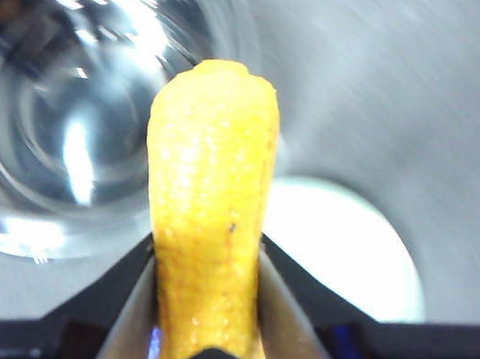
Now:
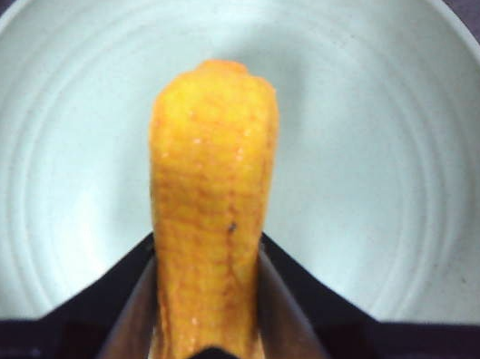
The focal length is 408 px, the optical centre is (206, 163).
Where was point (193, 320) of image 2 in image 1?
moved
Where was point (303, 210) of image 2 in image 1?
hidden
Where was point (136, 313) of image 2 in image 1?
on the gripper
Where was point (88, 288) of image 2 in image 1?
on the gripper
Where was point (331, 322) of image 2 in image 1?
on the gripper
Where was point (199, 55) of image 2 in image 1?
[317, 228]
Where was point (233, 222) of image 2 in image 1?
moved
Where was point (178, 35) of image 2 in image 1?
[312, 217]
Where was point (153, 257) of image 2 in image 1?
on the gripper
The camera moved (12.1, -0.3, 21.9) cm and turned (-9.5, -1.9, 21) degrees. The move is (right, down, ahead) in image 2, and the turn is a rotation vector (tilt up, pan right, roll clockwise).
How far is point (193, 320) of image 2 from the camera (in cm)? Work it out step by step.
Match in image 1: it moved, so can't triangulate
Depth by eye ≈ 10.5 cm
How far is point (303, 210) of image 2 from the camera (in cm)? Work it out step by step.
Match in image 1: hidden, so can't triangulate
Depth by eye ≈ 16.2 cm
